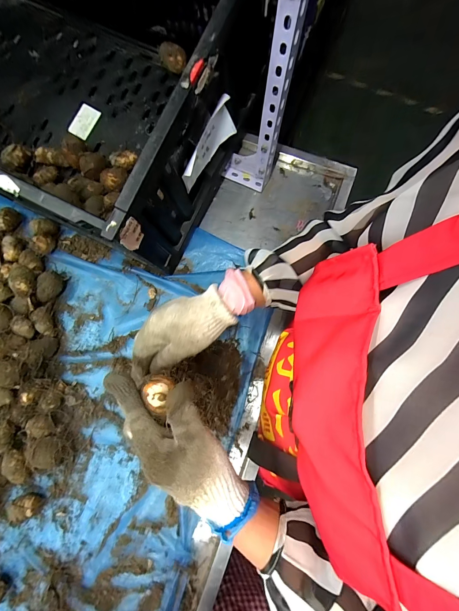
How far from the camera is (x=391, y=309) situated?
198 millimetres

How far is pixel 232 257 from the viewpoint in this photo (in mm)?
500

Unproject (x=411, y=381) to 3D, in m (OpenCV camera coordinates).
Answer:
(0.113, 0.048, 0.173)

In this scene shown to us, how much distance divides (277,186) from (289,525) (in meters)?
0.516

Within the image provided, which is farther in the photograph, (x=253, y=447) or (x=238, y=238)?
(x=238, y=238)

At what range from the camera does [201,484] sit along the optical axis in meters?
0.252

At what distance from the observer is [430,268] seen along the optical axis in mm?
177

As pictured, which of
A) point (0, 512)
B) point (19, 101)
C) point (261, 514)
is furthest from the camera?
point (19, 101)

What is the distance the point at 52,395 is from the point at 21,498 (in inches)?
5.97

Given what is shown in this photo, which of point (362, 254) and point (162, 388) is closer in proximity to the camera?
point (362, 254)

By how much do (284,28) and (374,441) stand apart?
421 mm

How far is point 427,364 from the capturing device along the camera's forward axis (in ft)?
0.552

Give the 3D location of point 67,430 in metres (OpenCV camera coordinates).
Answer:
(-0.256, 0.198, 0.440)

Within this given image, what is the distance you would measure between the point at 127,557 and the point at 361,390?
45.1 cm

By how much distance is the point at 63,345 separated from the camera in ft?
1.558

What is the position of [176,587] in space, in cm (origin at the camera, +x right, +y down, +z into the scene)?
(-7.7, 40.7, 40.1)

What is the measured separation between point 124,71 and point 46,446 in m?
0.660

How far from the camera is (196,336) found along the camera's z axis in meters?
0.325

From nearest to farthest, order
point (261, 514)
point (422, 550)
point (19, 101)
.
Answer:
point (422, 550)
point (261, 514)
point (19, 101)

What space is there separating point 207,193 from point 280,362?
0.319 m

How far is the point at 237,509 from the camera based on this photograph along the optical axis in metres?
0.253

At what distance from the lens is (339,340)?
0.721ft

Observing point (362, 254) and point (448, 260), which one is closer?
point (448, 260)
